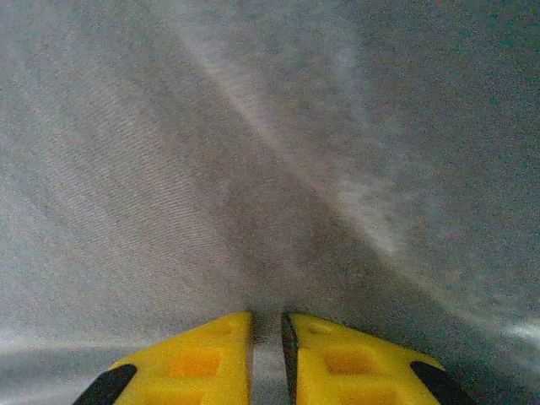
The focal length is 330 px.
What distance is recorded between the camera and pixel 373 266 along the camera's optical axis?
7.2cm

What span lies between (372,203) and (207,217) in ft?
0.118

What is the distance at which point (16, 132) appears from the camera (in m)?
0.074

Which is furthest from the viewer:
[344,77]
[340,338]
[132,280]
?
[132,280]

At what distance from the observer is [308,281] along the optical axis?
79 millimetres

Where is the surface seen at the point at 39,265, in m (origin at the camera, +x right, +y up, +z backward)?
(-0.071, -0.019, -0.103)

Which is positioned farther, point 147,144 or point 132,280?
point 132,280

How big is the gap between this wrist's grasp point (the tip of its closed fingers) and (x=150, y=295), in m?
0.037

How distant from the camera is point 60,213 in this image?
3.41 inches

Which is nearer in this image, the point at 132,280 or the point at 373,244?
the point at 373,244

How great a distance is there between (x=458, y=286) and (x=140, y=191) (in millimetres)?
72

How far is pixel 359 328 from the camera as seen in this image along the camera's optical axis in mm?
81

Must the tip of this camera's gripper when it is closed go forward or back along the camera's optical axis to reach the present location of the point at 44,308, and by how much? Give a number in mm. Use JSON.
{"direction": "forward", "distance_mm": 23}

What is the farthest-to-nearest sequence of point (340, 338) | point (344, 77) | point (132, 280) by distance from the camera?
point (132, 280)
point (340, 338)
point (344, 77)

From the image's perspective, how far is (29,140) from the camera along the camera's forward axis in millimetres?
75

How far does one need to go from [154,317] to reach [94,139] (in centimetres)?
5.9

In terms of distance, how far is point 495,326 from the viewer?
70 mm

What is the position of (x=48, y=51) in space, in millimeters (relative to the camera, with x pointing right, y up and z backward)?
(-41, 28, -61)

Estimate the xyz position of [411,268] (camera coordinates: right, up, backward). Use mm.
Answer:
(31, -14, -70)

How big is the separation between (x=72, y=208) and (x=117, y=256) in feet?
0.057

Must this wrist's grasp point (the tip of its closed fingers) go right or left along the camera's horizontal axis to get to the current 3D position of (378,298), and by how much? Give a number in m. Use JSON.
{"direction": "right", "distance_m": 0.024}

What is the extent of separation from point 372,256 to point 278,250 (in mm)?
21

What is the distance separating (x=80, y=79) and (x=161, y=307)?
66mm

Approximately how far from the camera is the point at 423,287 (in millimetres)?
71

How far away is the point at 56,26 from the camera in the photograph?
0.058 metres

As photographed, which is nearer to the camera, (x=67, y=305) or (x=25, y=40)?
(x=25, y=40)

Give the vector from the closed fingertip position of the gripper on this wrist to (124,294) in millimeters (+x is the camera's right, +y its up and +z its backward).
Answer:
(-44, 8, -7)
